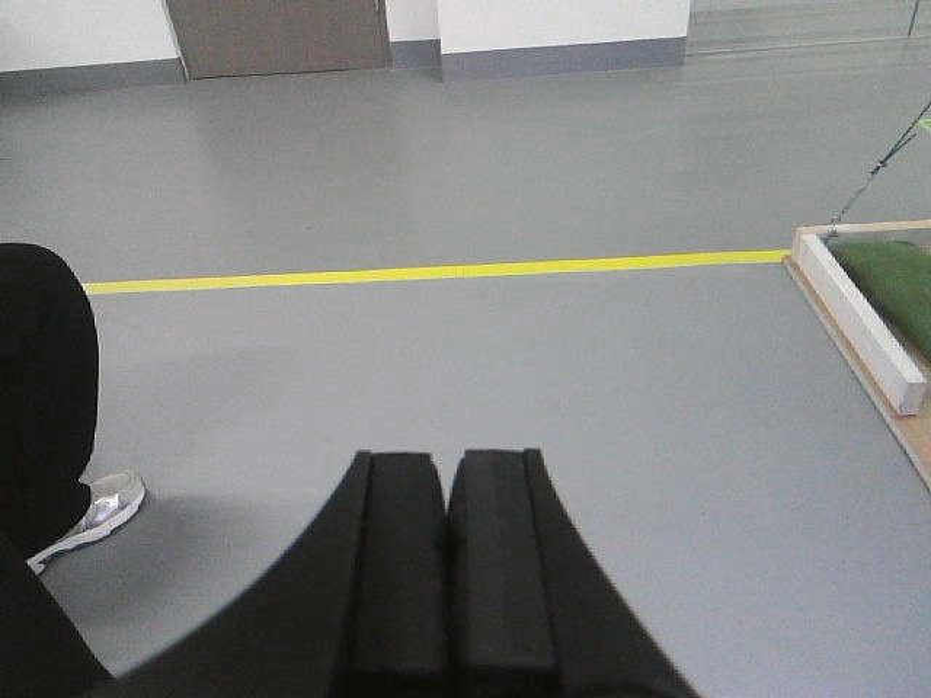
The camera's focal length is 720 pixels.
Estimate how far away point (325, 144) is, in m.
2.491
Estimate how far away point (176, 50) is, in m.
3.137
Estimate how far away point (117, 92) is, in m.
3.167
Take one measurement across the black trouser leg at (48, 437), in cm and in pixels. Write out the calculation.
Actual size ~ 44.3 cm
Edge pixels: (48, 252), (48, 543)
Apparent size = 543 - 252 = 291 px
